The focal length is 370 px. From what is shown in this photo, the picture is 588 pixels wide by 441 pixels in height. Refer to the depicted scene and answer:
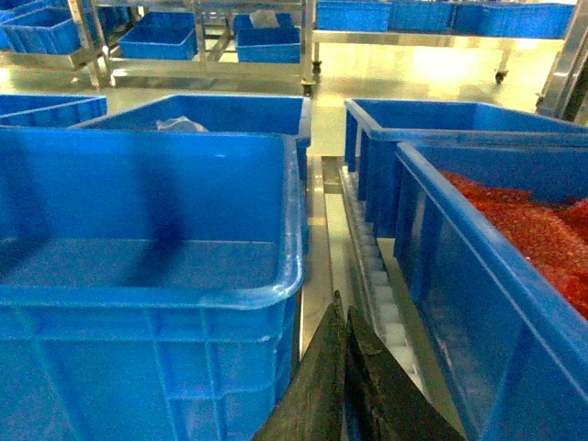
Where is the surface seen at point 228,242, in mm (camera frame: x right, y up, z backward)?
(-106, -20, -540)

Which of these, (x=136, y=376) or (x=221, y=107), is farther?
(x=221, y=107)

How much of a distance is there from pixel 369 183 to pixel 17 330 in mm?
474

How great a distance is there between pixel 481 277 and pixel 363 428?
0.238 metres

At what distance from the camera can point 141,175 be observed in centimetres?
49.9

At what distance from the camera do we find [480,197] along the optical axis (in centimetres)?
46.0

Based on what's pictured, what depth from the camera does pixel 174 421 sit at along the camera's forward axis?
22.2 centimetres

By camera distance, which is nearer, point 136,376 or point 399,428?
point 399,428

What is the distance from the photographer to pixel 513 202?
18.13 inches

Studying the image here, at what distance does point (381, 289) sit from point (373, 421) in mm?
418

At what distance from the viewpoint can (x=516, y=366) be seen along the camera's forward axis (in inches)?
8.28

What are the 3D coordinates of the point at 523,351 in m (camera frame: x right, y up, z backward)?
(0.125, -0.069, -0.205)

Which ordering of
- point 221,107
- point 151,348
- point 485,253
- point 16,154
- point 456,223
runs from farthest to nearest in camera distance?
1. point 221,107
2. point 16,154
3. point 456,223
4. point 485,253
5. point 151,348

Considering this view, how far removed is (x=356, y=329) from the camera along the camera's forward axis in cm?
8.5

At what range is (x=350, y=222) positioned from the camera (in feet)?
2.148

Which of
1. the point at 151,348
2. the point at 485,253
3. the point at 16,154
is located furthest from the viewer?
the point at 16,154

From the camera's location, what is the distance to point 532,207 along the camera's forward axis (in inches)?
17.14

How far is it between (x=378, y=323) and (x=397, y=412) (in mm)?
374

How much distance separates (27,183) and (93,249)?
0.123 meters

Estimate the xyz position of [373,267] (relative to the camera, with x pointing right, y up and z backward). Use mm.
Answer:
(102, -56, -519)

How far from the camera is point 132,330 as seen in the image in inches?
7.24

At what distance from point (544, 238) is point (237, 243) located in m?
0.381

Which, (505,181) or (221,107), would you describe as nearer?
(505,181)
